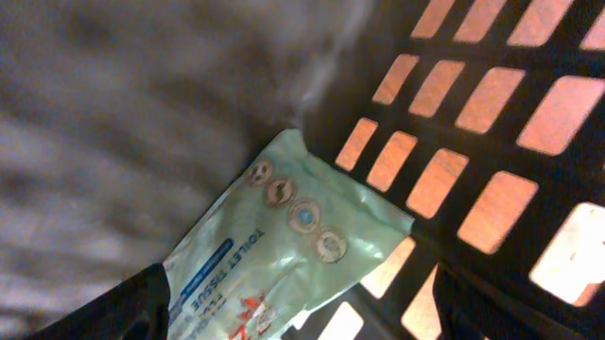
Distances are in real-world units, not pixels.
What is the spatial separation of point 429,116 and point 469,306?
0.079m

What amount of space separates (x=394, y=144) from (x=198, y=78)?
90 millimetres

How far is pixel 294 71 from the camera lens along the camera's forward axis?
150 mm

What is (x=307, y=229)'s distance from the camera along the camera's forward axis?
12.1 cm

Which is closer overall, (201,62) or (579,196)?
(579,196)

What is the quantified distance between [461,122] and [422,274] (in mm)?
60

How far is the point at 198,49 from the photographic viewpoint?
12.8 cm

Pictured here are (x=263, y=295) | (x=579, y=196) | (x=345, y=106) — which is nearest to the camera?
(x=579, y=196)

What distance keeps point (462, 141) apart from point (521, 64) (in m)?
0.034

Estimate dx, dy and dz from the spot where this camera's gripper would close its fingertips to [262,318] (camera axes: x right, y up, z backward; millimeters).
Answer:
(-14, -21, -17)

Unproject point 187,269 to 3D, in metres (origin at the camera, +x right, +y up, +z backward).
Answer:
(-0.050, -0.042, -0.131)

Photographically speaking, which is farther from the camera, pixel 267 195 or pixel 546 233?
pixel 267 195

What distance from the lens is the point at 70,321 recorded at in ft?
0.202

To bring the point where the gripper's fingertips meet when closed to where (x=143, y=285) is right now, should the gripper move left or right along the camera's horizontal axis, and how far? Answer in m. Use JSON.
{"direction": "left", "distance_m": 0.041}

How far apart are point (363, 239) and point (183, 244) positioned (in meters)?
0.086

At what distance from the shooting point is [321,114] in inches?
6.42

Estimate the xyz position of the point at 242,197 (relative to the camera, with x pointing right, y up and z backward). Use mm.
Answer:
(-27, -12, -135)

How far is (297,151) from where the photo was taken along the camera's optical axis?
0.480 feet

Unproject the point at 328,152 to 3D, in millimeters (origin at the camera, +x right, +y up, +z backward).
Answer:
(13, 10, -162)

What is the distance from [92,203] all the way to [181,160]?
0.134ft

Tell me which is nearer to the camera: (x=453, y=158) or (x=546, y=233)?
(x=546, y=233)

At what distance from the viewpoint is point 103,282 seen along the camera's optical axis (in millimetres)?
144

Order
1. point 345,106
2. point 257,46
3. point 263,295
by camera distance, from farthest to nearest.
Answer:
point 345,106 > point 257,46 > point 263,295

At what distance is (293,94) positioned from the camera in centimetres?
15.4

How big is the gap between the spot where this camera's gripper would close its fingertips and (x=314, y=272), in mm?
22

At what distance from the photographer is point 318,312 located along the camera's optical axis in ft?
0.430

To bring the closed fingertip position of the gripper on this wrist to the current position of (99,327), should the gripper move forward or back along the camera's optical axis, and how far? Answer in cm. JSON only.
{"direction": "back", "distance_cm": 3.2}
